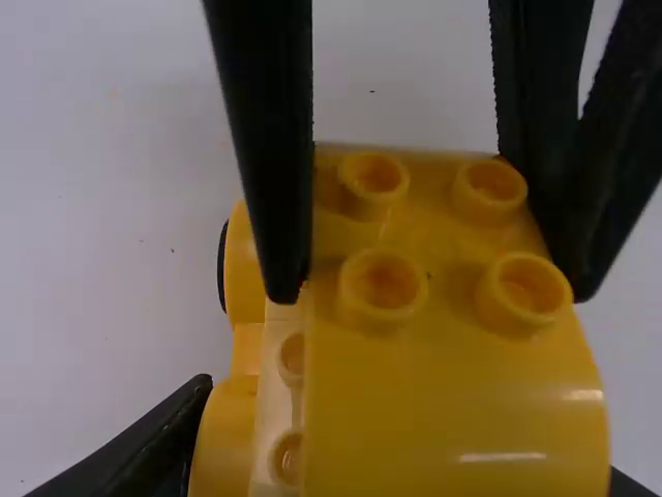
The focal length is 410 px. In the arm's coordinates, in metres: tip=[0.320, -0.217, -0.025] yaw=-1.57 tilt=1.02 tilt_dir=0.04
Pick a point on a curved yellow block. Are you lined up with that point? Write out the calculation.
Curved yellow block: pixel (444, 382)
Spot straight below the gripper: (341, 399)
Gap right in the picture ≈ 0.014 m
Gap up in the picture ≈ -0.010 m, after correcting for the viewing angle (in raw pixels, the point is above the landing spot)
Picture right, in the arm's axes = (cos(yaw), sin(yaw)) = (cos(-1.57), sin(-1.57)) = (0.001, -1.000)
Picture up, in the arm's axes = (-sin(yaw), cos(yaw)) = (1.000, 0.001)
Move = gap right × picture right + gap up × picture up = 0.014 × (0.001, -1.000) + (-0.010) × (1.000, 0.001) = (-0.010, -0.014) m
Target = tip + move = (0.320, -0.217) + (-0.010, -0.014) = (0.310, -0.231) m
Length of the move = √((-0.010)² + (-0.014)²) = 0.017 m
Lined up (within 0.02 m)? 0.017 < 0.02, so yes
